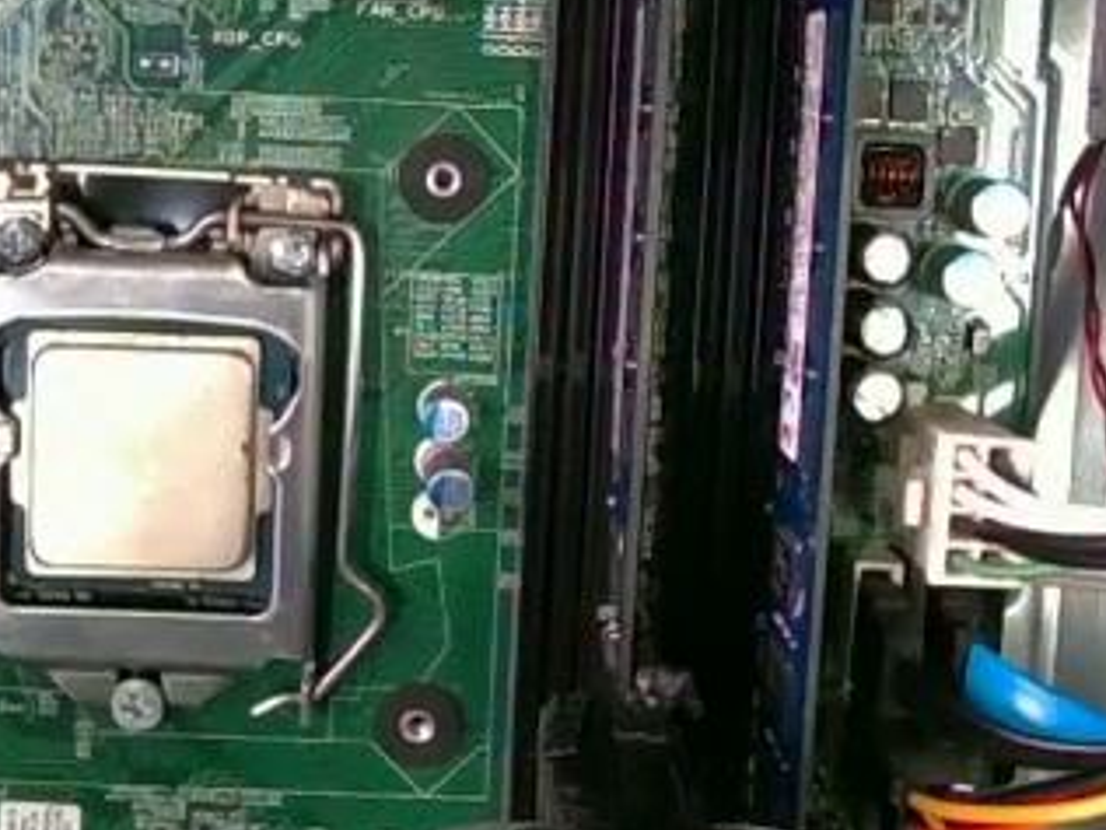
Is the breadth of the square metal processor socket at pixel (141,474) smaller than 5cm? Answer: yes
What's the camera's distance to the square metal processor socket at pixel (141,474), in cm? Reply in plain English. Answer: The range from the camera to the square metal processor socket at pixel (141,474) is 18.1cm.
